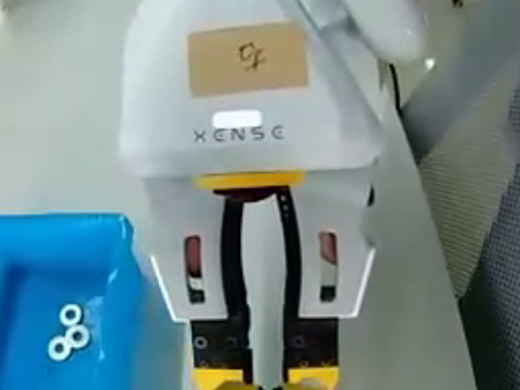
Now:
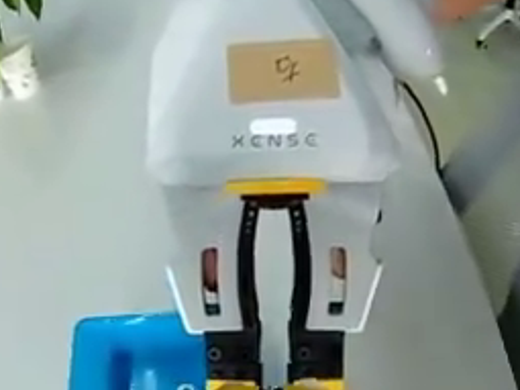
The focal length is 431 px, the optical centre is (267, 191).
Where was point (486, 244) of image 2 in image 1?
[451, 197]
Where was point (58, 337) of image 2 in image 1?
out of view
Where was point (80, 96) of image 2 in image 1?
[40, 27]
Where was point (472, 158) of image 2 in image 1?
[435, 94]
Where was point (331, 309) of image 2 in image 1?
moved
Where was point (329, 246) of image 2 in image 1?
moved
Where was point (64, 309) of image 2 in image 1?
out of view
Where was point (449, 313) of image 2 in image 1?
[396, 263]
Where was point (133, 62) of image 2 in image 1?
out of view
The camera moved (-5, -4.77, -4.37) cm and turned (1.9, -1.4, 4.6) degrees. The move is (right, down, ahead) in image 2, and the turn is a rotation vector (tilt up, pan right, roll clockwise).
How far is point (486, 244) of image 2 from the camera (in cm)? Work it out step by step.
In image 1: (451, 197)
Lens distortion: too large to triangulate
Depth by eye: about 38.0 cm
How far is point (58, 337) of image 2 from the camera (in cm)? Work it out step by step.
In image 1: out of view, so can't triangulate
Depth by eye: about 32.1 cm
